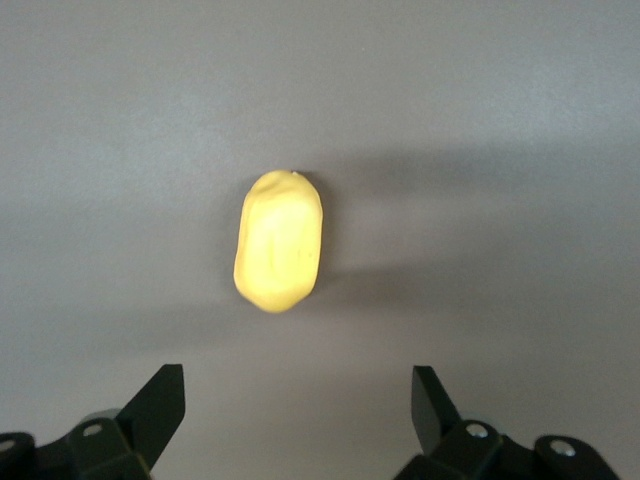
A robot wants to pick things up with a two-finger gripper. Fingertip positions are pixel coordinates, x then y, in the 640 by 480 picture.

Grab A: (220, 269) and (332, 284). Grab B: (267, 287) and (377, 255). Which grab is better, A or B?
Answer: A

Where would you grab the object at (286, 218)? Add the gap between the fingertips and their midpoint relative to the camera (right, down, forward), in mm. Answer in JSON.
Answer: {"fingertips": [[227, 229], [336, 247]], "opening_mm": 75, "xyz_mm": [-28, -4, 265]}

